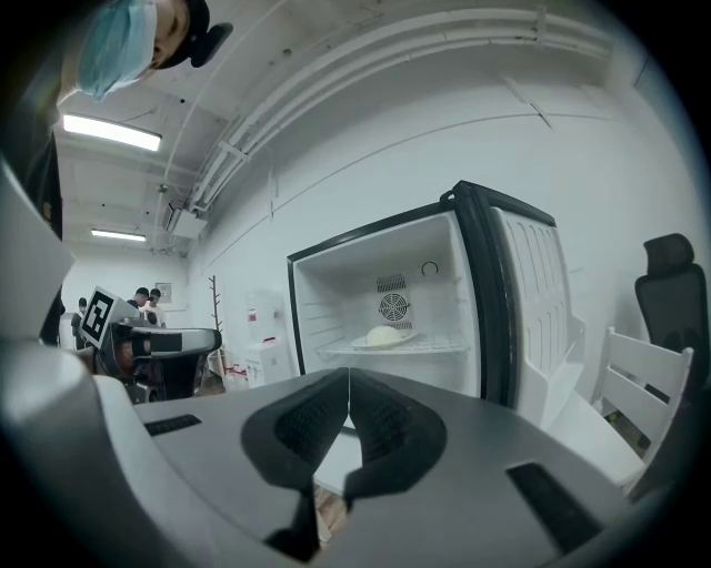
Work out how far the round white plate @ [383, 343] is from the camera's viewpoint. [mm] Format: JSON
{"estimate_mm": 358}
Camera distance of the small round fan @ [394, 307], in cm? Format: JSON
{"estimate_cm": 48.9}
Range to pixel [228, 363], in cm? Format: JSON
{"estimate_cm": 204.9}
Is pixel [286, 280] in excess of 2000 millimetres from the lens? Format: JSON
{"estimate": false}
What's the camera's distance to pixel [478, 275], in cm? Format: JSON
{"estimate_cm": 20.8}
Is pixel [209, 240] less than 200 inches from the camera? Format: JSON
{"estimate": true}
